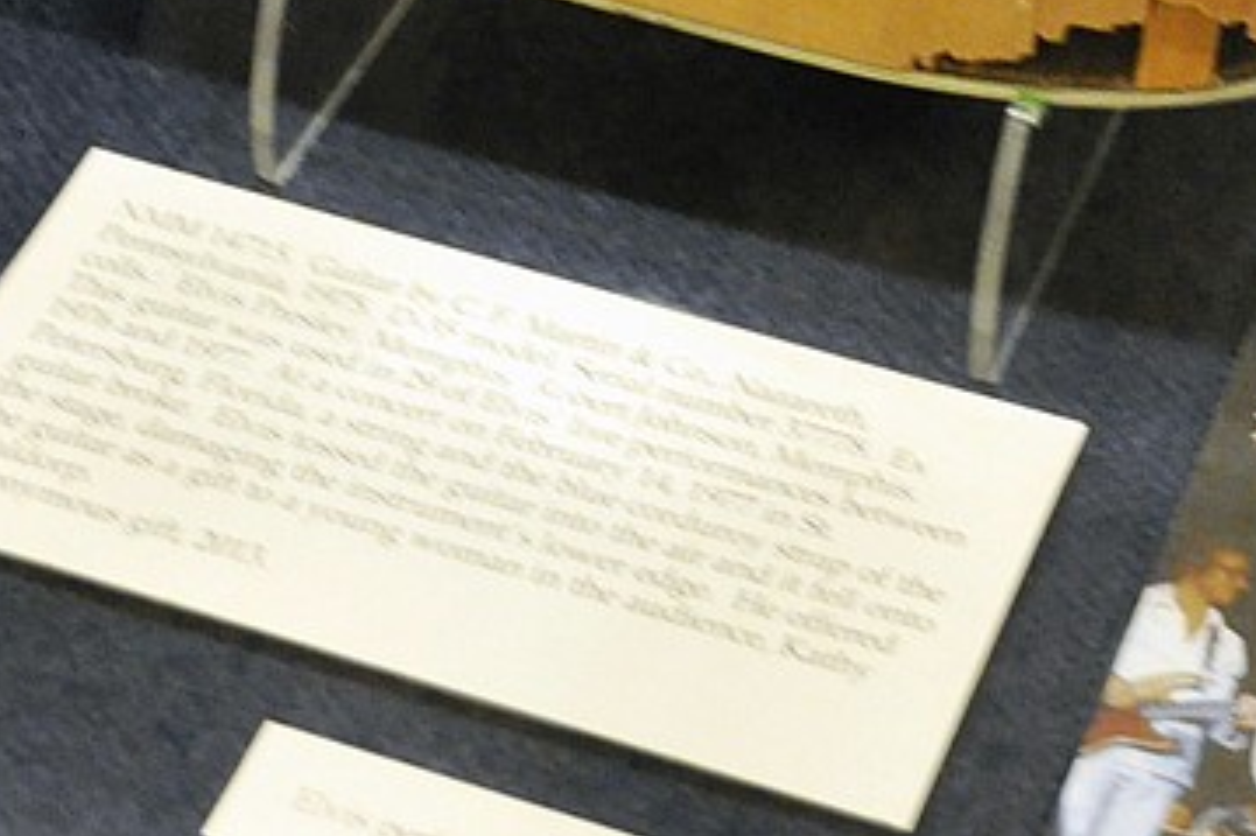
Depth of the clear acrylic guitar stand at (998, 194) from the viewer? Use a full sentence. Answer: The clear acrylic guitar stand at (998, 194) lies at roughly 1.36 m from the camera.
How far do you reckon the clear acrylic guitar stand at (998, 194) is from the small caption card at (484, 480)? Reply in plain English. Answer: Straight-line distance, the clear acrylic guitar stand at (998, 194) to the small caption card at (484, 480): 0.13 m.
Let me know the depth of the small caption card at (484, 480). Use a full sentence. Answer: From the viewpoint of this photo, the small caption card at (484, 480) is 1.34 m away.
